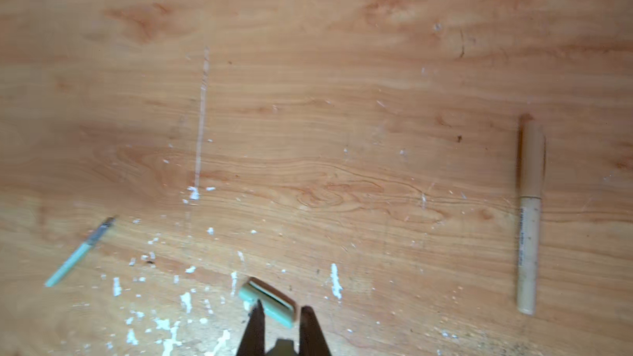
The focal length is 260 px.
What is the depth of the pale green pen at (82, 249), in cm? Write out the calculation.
Physical span ≈ 12.1 cm
Opposite edges: (47, 286), (114, 217)
Apparent span = √((114 − 47)² + (286 − 217)²) = 96 px
Depth = focal length × physical span / apparent span = 260 × 12.1 / 96 = 32.8 cm
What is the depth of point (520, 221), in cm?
20.1
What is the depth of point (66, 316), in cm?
32.2
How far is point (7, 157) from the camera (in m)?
0.407
